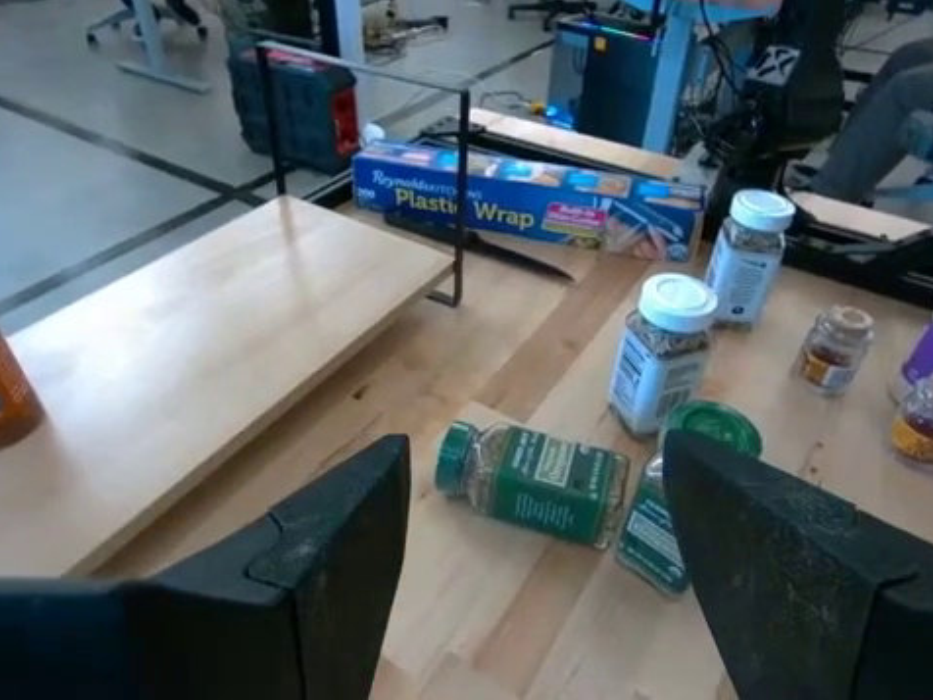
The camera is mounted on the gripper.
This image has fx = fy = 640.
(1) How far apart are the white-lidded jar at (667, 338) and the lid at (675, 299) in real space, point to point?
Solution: 2.4 cm.
